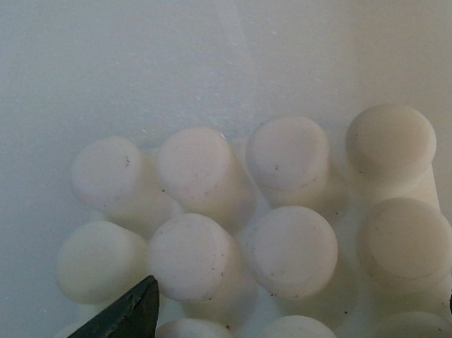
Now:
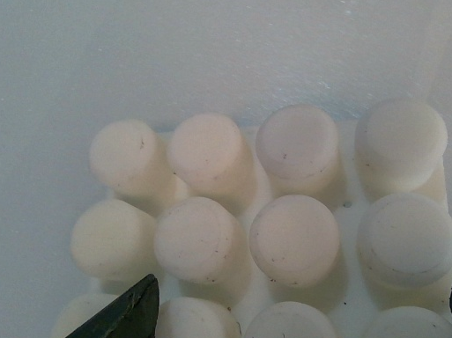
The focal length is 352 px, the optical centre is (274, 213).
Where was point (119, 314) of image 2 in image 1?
on the gripper
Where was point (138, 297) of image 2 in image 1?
on the gripper
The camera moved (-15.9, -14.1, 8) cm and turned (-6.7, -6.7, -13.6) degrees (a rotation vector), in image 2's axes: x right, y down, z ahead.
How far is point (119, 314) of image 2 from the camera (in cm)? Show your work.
Same point in image 1: it moves with the camera, so can't triangulate
Depth by eye ≈ 8.0 cm
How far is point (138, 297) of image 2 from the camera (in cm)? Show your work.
Same point in image 1: it moves with the camera, so can't triangulate
Depth by eye ≈ 8.8 cm
